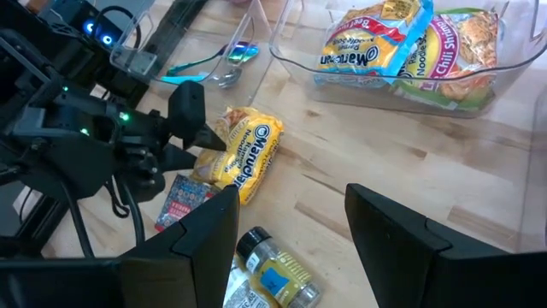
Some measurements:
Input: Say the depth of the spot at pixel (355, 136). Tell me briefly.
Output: 0.352 meters from the camera.
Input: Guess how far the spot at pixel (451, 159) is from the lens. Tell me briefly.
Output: Around 0.298 meters.
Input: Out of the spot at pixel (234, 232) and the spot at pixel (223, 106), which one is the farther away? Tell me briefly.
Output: The spot at pixel (223, 106), I'd say.
